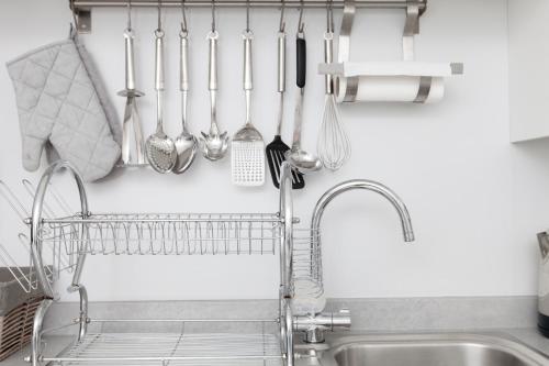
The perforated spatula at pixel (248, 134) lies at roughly 1.61 m from the camera.
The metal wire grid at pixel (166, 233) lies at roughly 1.63 m from the camera.
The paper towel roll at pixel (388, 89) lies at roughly 1.56 m from the camera.
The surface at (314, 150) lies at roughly 1.64 m from the camera.
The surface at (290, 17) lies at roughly 1.64 m from the camera.
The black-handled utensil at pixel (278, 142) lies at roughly 1.61 m from the camera.
